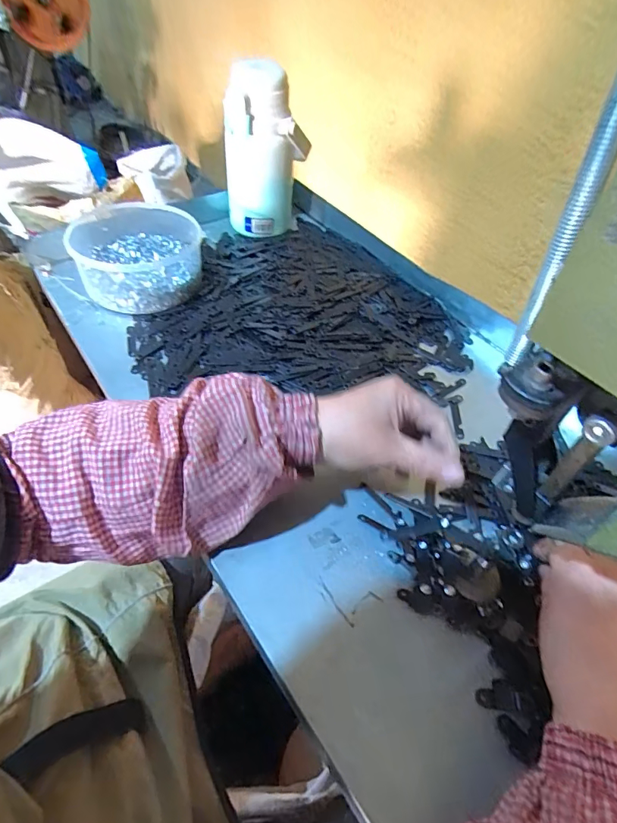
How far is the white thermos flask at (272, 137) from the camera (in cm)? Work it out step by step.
Opposite edges: (264, 58), (270, 237)
Real size ≈ 25.0 cm
Size in pixels = sqrt((270 - 264)^2 + (237 - 58)^2) = 179 px
Focal length ≈ 440 px
Depth = focal length * real size / size in pixels = 440 * 25.0 / 179 = 61.5 cm
